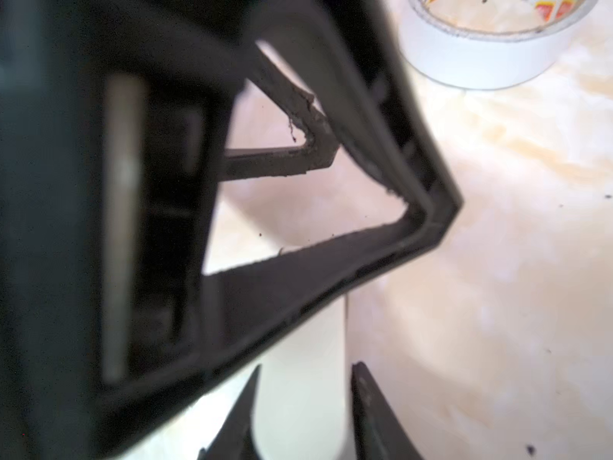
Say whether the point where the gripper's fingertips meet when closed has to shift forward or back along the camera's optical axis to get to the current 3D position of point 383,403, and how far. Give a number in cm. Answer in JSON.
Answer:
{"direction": "back", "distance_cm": 2.2}

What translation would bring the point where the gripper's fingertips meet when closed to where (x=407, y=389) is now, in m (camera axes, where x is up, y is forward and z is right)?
(-0.006, 0.003, 0.039)

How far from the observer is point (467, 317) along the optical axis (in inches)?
4.02

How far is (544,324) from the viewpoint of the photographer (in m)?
0.097

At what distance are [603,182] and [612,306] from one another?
0.168 ft

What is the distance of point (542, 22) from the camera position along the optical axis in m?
0.148

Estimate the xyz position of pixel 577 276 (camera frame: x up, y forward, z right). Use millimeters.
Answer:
(-17, 101, 107)

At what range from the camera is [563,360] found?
0.092 m

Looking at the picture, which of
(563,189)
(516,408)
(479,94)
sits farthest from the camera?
(479,94)

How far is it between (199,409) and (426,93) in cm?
18.4

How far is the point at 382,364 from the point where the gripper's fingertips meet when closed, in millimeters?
31

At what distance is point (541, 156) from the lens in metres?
0.120

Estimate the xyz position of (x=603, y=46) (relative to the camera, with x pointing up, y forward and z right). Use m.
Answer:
(0.091, 0.135, 0.158)

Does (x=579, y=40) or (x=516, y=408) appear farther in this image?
(x=579, y=40)

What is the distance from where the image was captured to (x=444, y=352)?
0.325 feet

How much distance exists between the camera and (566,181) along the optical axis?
11.4 cm

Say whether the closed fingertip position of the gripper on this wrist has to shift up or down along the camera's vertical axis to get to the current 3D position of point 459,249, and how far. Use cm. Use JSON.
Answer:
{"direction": "up", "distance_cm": 4.3}

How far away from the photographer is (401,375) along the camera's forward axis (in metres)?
0.099

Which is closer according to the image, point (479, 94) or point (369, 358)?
point (369, 358)

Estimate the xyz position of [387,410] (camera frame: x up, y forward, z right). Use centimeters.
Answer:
(-4.6, 7.0, 2.2)

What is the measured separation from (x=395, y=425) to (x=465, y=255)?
7.4 centimetres

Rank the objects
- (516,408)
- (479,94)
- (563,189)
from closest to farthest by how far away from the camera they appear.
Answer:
(516,408)
(563,189)
(479,94)

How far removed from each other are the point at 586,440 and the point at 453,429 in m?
0.041

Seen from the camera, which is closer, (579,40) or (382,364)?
(382,364)

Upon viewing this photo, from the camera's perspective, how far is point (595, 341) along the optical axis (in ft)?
0.303

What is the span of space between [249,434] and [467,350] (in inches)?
3.26

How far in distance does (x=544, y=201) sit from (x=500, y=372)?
7.2 centimetres
